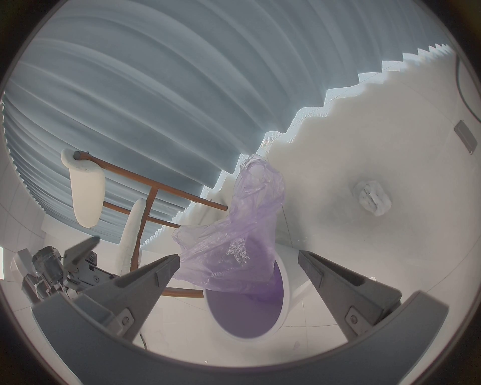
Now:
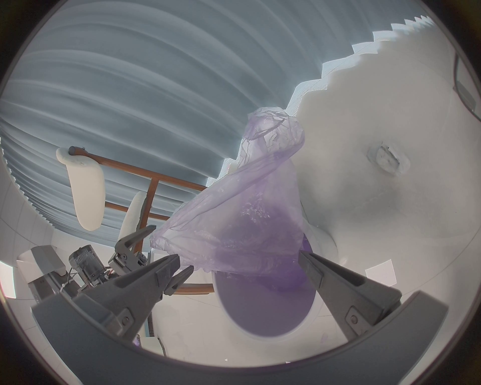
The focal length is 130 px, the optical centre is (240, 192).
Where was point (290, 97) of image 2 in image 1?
[291, 121]
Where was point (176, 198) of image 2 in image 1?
[172, 201]
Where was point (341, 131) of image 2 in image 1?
[332, 163]
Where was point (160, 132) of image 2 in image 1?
[163, 139]
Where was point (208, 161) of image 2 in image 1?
[206, 171]
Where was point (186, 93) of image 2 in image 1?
[191, 109]
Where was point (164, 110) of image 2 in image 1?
[169, 121]
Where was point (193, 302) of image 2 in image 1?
[180, 303]
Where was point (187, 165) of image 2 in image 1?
[185, 173]
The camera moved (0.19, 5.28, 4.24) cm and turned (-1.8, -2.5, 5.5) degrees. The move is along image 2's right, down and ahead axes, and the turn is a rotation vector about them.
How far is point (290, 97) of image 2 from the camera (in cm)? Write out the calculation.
Match in image 1: (291, 121)
Lens distortion: too large to triangulate
Depth by eye ≈ 51.1 cm
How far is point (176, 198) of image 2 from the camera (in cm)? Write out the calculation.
Match in image 1: (172, 201)
Lens distortion: too large to triangulate
Depth by eye ≈ 96.7 cm
